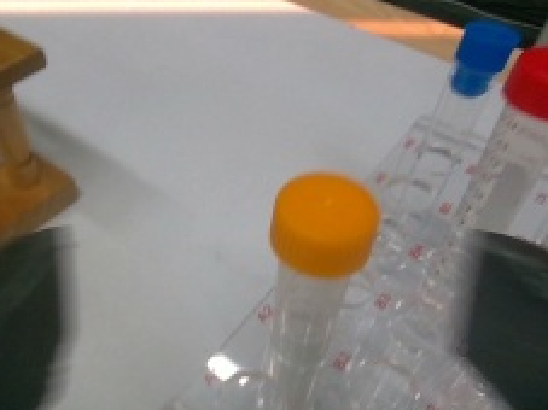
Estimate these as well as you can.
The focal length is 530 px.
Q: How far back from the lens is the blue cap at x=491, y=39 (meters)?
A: 0.159m
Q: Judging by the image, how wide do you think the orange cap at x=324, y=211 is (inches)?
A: 0.8in
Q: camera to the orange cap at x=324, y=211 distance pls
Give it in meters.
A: 0.103m
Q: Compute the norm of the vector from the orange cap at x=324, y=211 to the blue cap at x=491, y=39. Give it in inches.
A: 4.0in
